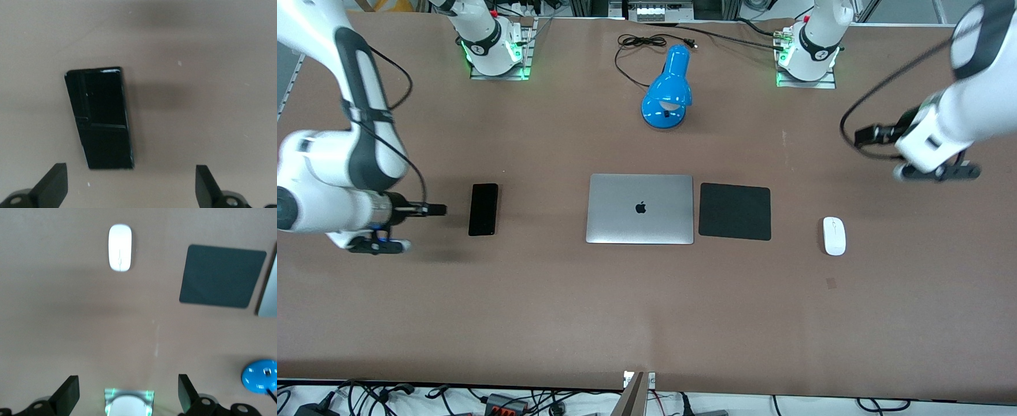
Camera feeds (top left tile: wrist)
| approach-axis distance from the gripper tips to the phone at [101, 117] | 13.3 cm |
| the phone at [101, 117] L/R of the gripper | left |
